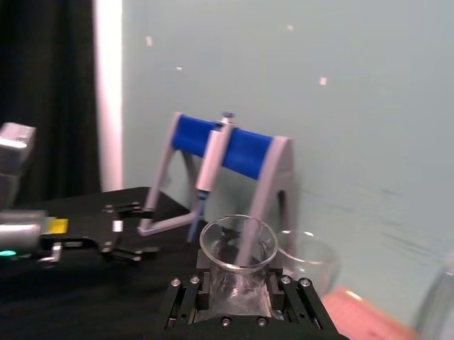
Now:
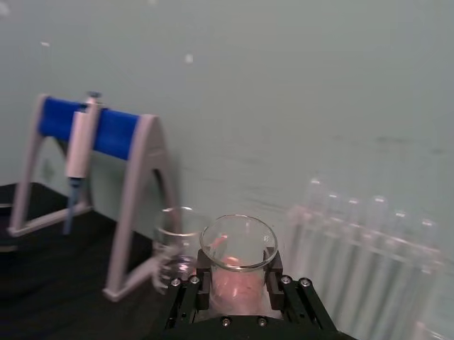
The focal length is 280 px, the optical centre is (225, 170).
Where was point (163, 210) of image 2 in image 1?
[283, 231]
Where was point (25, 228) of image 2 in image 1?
[151, 229]
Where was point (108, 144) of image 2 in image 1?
[236, 162]
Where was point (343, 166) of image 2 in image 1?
out of view
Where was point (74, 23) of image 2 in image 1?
[208, 50]
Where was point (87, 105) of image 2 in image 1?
[222, 125]
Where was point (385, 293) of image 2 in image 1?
out of view
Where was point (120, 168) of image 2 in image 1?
[235, 183]
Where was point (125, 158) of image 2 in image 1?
[255, 177]
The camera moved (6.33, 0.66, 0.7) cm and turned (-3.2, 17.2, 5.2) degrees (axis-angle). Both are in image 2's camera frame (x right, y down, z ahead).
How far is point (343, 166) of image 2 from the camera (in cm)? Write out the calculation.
Same point in image 1: out of view, so can't triangulate
Estimated depth ≈ 35.5 cm
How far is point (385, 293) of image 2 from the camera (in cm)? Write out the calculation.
Same point in image 1: out of view, so can't triangulate
Estimated depth ≈ 35.6 cm
